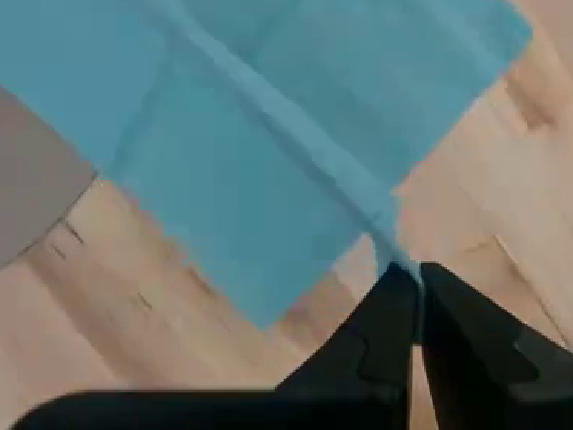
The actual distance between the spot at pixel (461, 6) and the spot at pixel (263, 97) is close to 12.2cm.
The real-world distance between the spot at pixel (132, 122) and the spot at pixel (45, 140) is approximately 4.8cm.
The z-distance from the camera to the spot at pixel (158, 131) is 27.7cm.
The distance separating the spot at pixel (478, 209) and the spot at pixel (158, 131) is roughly 18.3cm.
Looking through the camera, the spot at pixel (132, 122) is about 27.7cm away.
